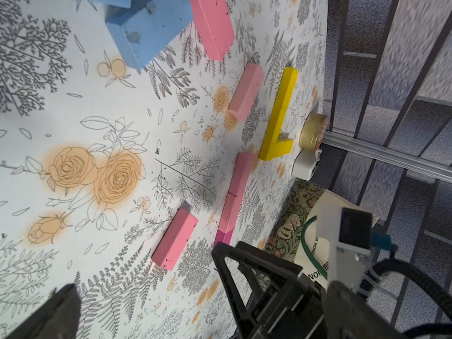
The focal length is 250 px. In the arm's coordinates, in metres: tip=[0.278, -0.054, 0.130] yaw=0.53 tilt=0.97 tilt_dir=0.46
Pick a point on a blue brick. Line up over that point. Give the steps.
Blue brick: at (144, 26)
Spot straight below the gripper: (47, 186)
Offset right in the picture ≈ 0.074 m
Offset up in the picture ≈ 0.076 m
Picture right, in the arm's axes = (cos(yaw), sin(yaw)) = (cos(0.53), sin(0.53)) = (0.863, 0.506)
Picture up, in the arm's axes = (-sin(yaw), cos(yaw)) = (-0.506, 0.863)
Move = offset right × picture right + offset up × picture up = 0.074 × (0.863, 0.506) + 0.076 × (-0.506, 0.863) = (0.025, 0.103) m
New position = tip + move = (0.278, -0.054) + (0.025, 0.103) = (0.303, 0.049) m
Distance to move = √(0.025² + 0.103²) = 0.106 m
Already lined up (within 0.02 m)? 0.106 ≥ 0.02, so no
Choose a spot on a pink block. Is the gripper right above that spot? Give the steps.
Pink block: at (211, 17)
Spot straight below the gripper: (47, 186)
Offset right in the picture ≈ 0.144 m
Offset up in the picture ≈ 0.077 m
Picture right, in the arm's axes = (cos(yaw), sin(yaw)) = (cos(0.53), sin(0.53)) = (0.863, 0.506)
Picture up, in the arm's axes = (-sin(yaw), cos(yaw)) = (-0.506, 0.863)
Move = offset right × picture right + offset up × picture up = 0.144 × (0.863, 0.506) + 0.077 × (-0.506, 0.863) = (0.085, 0.139) m
New position = tip + move = (0.278, -0.054) + (0.085, 0.139) = (0.363, 0.085) m
Distance to move = √(0.085² + 0.139²) = 0.163 m
Lined up (within 0.02 m)? 0.163 ≥ 0.02, so no
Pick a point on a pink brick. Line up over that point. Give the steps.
Pink brick: at (251, 79)
Spot straight below the gripper: (47, 186)
Offset right in the picture ≈ 0.232 m
Offset up in the picture ≈ 0.012 m
Picture right, in the arm's axes = (cos(yaw), sin(yaw)) = (cos(0.53), sin(0.53)) = (0.863, 0.506)
Picture up, in the arm's axes = (-sin(yaw), cos(yaw)) = (-0.506, 0.863)
Move = offset right × picture right + offset up × picture up = 0.232 × (0.863, 0.506) + 0.012 × (-0.506, 0.863) = (0.194, 0.128) m
New position = tip + move = (0.278, -0.054) + (0.194, 0.128) = (0.472, 0.074) m
Distance to move = √(0.194² + 0.128²) = 0.232 m
Already lined up (within 0.02 m)? 0.232 ≥ 0.02, so no
